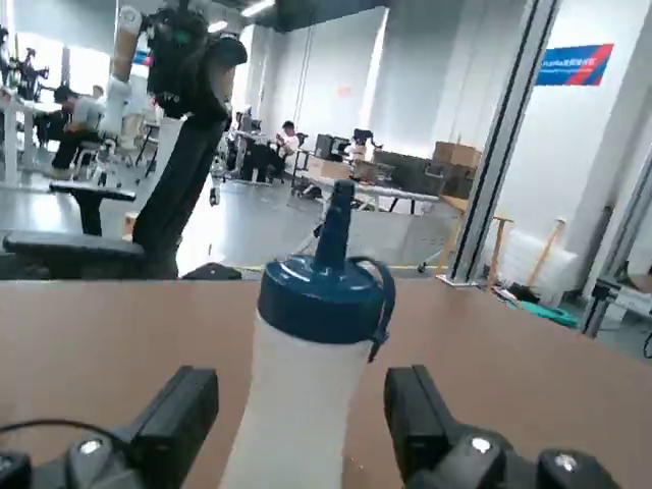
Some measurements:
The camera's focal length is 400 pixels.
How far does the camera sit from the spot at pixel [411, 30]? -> ~16 feet
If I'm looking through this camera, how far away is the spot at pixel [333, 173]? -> ~8 feet
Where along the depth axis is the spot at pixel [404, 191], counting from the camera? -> ~9 feet
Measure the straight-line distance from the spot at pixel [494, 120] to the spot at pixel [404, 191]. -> ~6 feet
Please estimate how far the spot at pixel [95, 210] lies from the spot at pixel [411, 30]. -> ~16 feet
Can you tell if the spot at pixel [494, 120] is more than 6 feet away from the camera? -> no
